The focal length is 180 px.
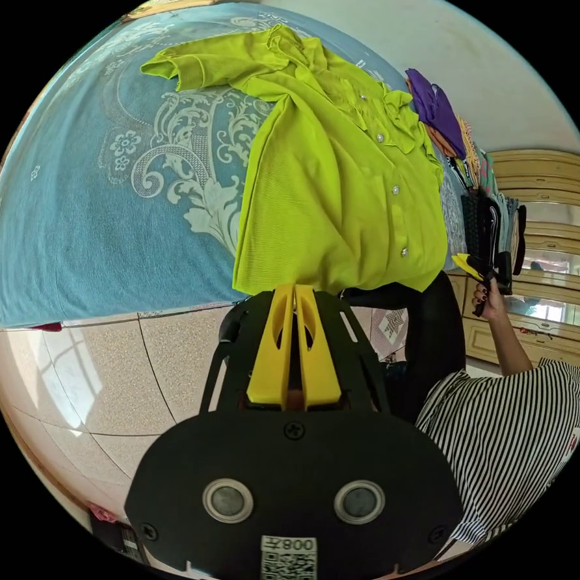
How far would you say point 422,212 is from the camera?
0.422 metres

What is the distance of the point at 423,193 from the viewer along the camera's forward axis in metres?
0.431

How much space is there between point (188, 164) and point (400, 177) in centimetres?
47.6

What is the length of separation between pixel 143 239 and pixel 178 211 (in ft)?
0.180

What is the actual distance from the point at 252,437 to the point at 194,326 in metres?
0.855

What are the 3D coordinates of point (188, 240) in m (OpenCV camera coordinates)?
(-0.124, -0.060, 0.200)

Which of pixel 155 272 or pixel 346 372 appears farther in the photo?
pixel 155 272

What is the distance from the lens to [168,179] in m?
0.178

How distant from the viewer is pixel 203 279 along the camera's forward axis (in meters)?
0.221

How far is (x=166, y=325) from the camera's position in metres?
0.711

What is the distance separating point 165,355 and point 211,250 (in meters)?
0.790

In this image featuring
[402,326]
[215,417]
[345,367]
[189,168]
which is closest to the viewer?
[215,417]

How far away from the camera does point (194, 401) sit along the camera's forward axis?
794mm

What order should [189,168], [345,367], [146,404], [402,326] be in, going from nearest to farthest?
1. [345,367]
2. [189,168]
3. [146,404]
4. [402,326]

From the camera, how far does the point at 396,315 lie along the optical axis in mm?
1434

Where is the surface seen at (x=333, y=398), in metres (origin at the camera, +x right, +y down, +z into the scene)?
(0.016, 0.041, 0.060)

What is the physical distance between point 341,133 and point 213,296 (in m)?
0.388

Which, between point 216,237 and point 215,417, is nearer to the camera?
point 215,417

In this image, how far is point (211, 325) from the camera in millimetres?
809

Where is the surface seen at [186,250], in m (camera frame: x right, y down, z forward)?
(-0.126, -0.048, 0.201)

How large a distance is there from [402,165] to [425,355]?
0.575m

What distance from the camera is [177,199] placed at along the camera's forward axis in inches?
7.36

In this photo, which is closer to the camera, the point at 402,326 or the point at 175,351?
the point at 175,351
